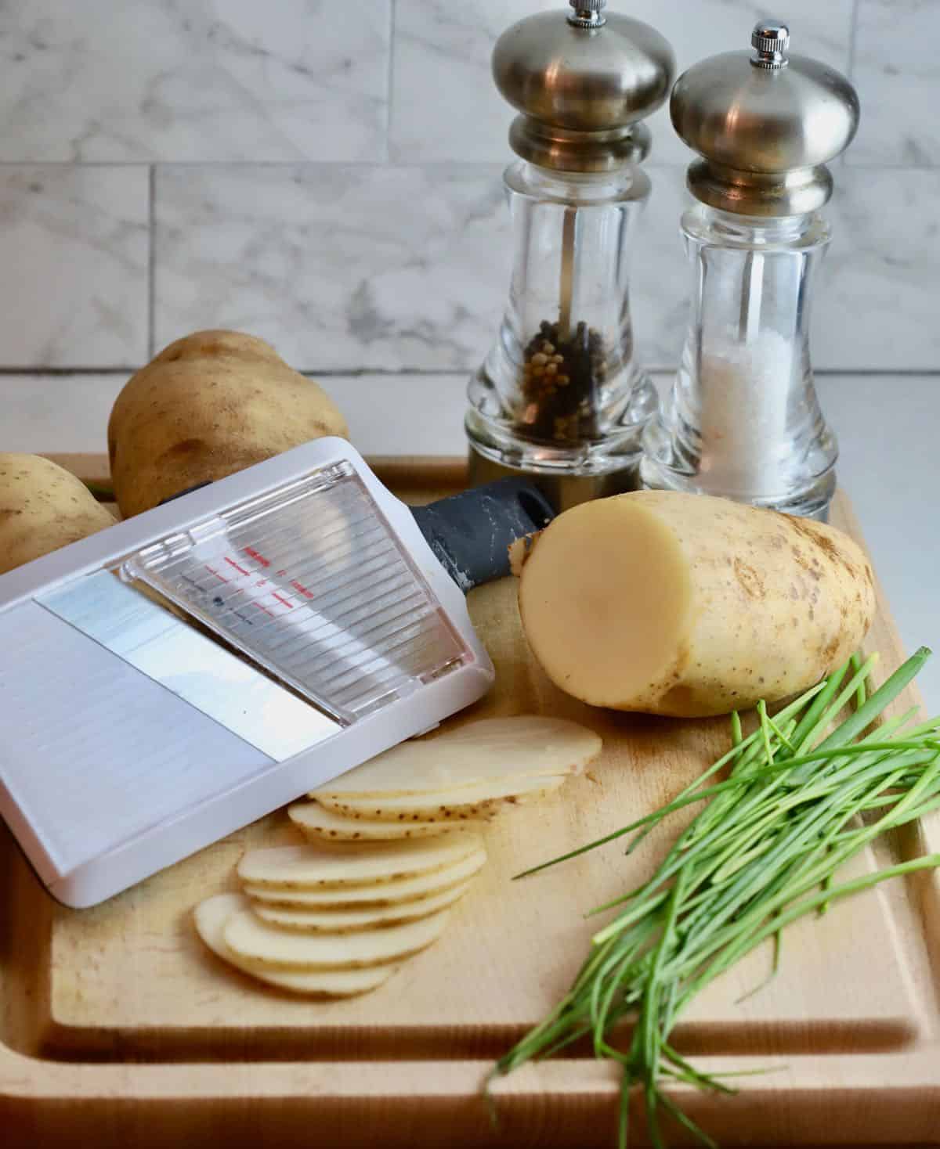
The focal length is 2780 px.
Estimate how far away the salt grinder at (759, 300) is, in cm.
93.5
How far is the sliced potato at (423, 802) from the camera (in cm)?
82.0
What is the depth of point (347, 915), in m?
0.791
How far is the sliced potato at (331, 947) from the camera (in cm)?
78.5
